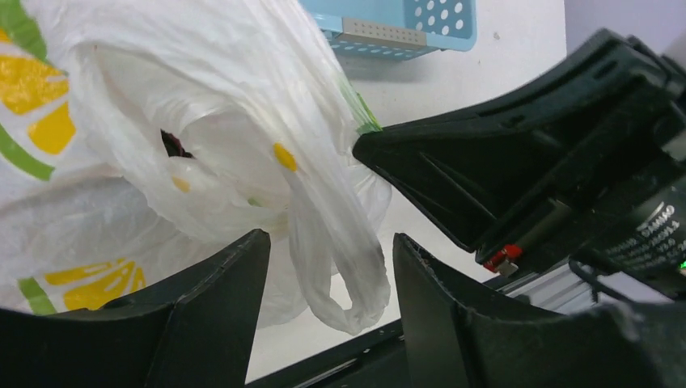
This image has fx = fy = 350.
Prompt: In normalised coordinates running from -1 at the left edge to +1 at the right edge, is the plastic bag near <215, 70>'s horizontal coordinate positive or negative?
Response: negative

Prompt: Would taping a card over the left half of the image leave the plastic bag near <215, 70> mostly uncovered?
Response: no

